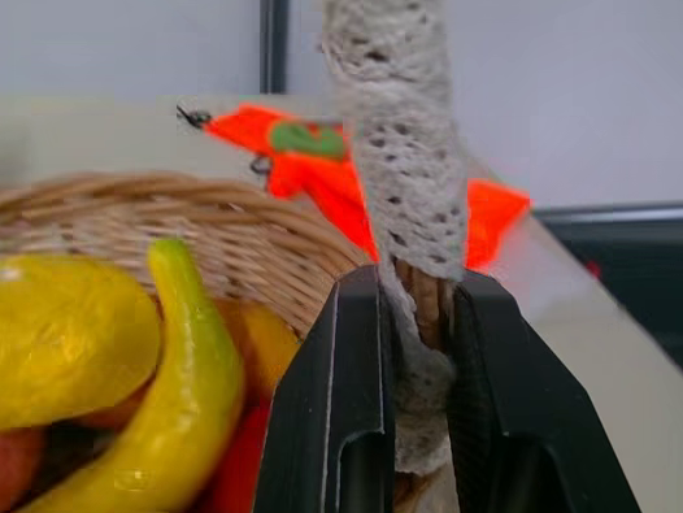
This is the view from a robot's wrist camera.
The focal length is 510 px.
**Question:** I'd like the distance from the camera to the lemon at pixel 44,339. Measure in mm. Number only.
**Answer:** 149

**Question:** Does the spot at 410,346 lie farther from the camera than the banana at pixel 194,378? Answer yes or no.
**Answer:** No

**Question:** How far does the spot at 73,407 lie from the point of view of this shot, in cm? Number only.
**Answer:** 15.2

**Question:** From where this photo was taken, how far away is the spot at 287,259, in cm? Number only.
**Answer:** 22.0

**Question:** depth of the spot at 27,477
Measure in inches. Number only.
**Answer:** 6.3

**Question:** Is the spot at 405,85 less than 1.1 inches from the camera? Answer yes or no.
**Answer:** No

